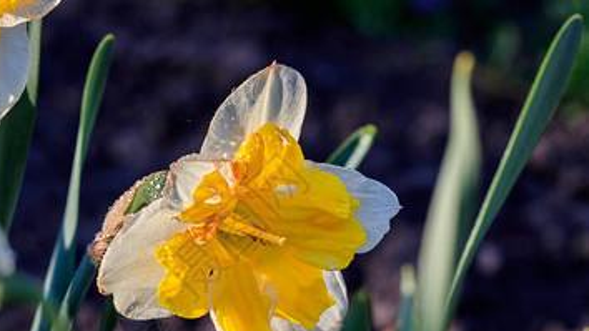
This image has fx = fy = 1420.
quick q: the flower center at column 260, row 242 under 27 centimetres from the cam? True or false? False.
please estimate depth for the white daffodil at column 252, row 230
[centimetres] Approx. 37.4 centimetres.
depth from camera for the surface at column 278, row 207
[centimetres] Approx. 38.4 centimetres.
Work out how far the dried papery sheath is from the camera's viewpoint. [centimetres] Approx. 38.5 centimetres.
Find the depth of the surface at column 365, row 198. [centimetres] Approx. 40.0 centimetres.
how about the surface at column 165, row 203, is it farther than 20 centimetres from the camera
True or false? True.
